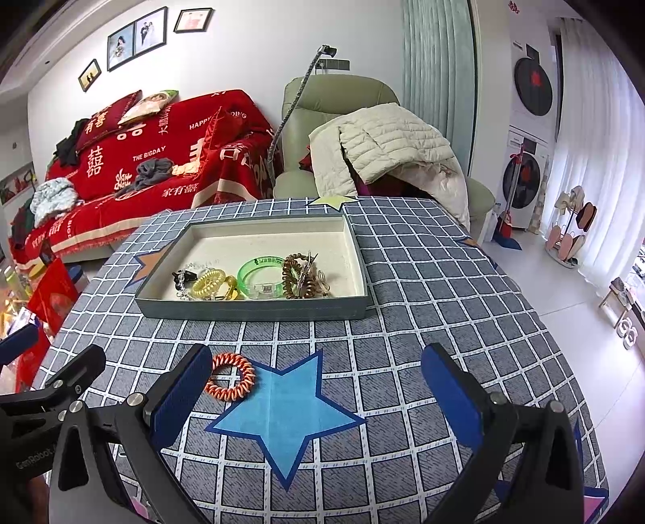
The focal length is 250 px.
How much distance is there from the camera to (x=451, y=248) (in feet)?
1.291

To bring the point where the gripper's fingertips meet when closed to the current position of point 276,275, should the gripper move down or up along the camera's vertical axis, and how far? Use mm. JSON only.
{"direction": "up", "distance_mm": 36}

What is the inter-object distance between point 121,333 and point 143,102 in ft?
6.386

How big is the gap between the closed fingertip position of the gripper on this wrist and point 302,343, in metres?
0.128

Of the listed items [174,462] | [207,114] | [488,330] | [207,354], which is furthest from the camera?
[207,114]

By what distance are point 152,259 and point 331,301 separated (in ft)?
1.156

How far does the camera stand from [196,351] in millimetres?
91

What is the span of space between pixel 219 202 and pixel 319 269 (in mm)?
800

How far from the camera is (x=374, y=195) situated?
74.9 cm

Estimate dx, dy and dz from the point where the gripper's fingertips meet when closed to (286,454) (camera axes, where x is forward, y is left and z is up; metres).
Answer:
(0.031, 0.025, -0.107)

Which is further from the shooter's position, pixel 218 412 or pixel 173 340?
pixel 173 340

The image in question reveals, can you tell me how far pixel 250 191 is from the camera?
3.293 feet

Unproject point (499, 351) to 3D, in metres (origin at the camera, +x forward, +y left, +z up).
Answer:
(0.221, -0.214, -0.089)

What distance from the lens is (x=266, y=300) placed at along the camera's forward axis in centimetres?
25.5

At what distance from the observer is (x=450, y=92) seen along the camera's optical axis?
910mm

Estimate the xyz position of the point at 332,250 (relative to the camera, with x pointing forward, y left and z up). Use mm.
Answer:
(392, -26, 40)

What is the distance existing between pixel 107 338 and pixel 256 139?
134.9cm

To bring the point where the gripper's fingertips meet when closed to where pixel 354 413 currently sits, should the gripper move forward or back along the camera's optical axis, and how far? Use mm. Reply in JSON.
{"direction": "forward", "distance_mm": 61}

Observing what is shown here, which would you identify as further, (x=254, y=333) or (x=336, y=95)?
(x=336, y=95)

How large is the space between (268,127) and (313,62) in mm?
856

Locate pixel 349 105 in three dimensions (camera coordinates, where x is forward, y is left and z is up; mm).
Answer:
(1170, -195, 977)

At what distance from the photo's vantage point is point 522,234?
65.58 inches

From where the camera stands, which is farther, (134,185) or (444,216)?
(134,185)

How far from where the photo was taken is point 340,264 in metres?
0.361

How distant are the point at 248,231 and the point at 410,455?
410 mm

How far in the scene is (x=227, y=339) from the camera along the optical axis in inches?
10.08

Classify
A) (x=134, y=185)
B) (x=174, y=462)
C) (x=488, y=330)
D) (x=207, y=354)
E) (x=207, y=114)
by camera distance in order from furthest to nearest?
(x=207, y=114)
(x=134, y=185)
(x=488, y=330)
(x=174, y=462)
(x=207, y=354)
